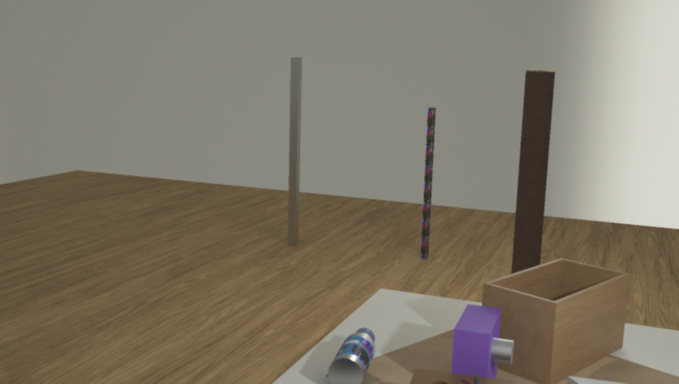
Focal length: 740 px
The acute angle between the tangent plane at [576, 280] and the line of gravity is 0°.
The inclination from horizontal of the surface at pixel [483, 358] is 90°.
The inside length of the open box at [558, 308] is 201 millimeters.
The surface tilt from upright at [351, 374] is 0°.
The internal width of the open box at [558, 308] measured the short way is 100 millimeters.
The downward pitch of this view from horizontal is 10°.
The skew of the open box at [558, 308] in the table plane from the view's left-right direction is 44°.
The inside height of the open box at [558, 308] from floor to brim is 109 millimeters.
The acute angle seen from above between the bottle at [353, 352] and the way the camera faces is 12°.
